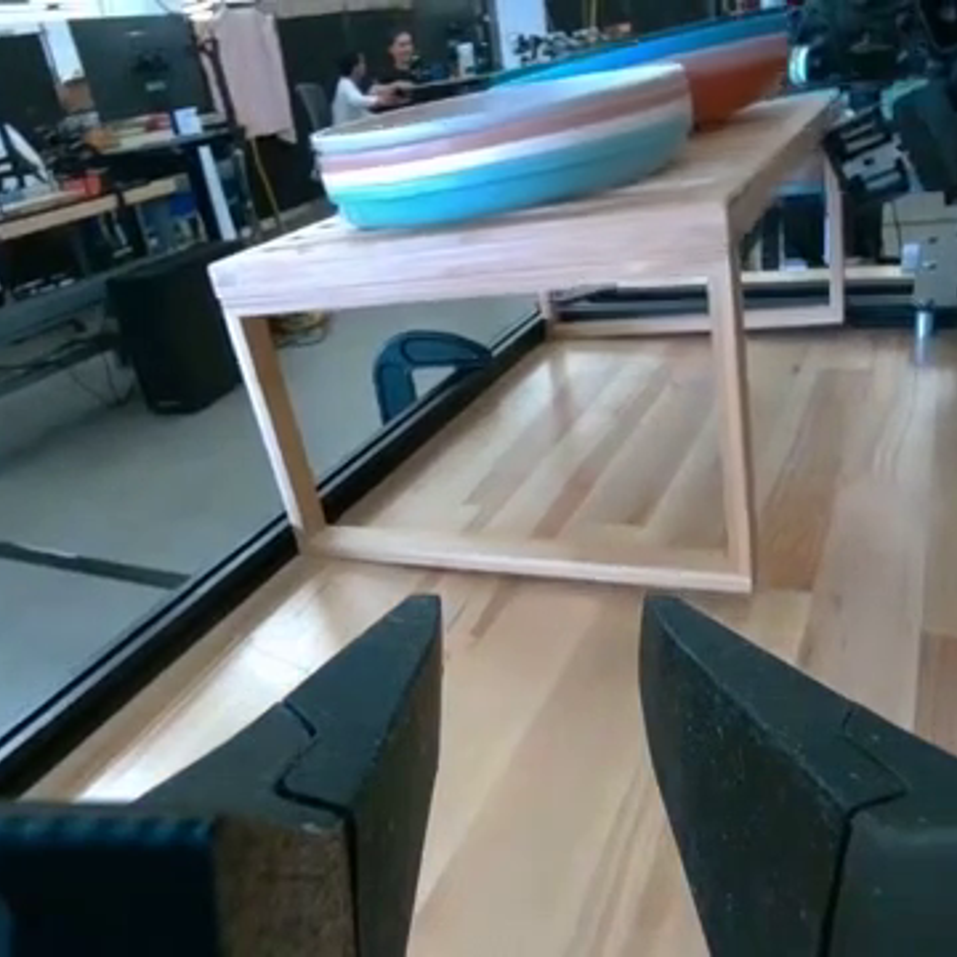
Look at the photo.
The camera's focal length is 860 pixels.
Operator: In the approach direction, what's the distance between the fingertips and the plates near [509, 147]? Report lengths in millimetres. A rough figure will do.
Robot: 273
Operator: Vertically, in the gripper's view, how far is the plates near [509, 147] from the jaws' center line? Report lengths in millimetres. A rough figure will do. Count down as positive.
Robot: -65
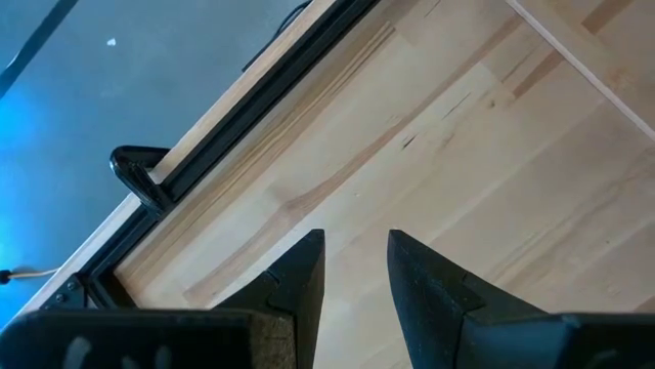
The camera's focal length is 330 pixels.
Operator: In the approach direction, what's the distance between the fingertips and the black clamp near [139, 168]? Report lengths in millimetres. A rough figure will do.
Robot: 203
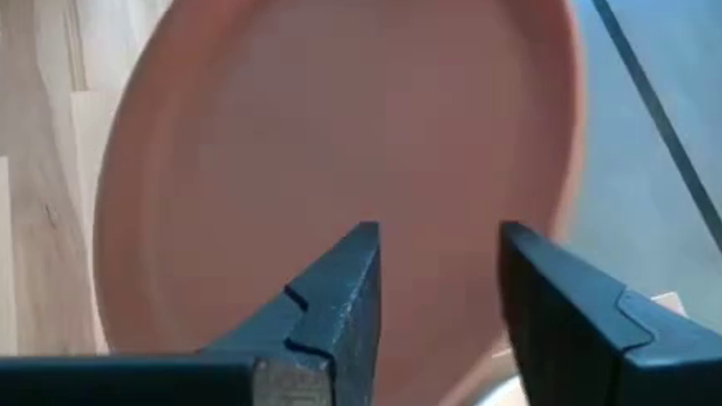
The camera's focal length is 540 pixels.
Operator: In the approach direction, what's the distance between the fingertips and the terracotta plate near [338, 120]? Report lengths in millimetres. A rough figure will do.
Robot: 73
